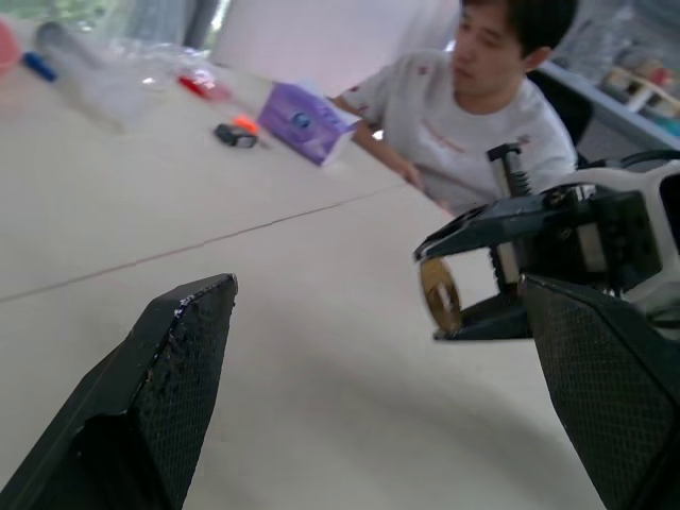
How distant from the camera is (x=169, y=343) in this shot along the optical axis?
0.219 ft

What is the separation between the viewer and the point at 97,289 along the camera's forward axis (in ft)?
0.745

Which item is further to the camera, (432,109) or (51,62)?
(432,109)

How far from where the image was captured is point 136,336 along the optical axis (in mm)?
68

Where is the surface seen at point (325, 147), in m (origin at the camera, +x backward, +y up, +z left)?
(-0.551, 0.146, 0.018)

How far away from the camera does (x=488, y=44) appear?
78.6 centimetres

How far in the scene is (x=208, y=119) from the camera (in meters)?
0.488

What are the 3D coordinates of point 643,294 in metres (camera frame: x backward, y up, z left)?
(-0.169, -0.015, -0.125)

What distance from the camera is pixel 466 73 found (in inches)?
32.64

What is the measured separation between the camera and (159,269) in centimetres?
26.3

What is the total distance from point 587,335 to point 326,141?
50.6 cm

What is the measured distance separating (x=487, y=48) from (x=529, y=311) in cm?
84.2

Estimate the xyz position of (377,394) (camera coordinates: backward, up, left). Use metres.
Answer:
(-0.277, -0.091, -0.026)

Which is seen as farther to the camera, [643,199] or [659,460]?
[643,199]

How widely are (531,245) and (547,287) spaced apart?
105 millimetres

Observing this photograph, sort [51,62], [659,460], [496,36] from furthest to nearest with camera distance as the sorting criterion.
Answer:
[496,36]
[51,62]
[659,460]

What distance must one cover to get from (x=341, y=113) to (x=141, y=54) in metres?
0.262

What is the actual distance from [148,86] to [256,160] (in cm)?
13.9

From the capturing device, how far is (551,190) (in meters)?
0.186

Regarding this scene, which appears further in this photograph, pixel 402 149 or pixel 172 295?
pixel 402 149

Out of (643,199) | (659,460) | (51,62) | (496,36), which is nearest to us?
(659,460)

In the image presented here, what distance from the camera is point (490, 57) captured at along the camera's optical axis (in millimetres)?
800
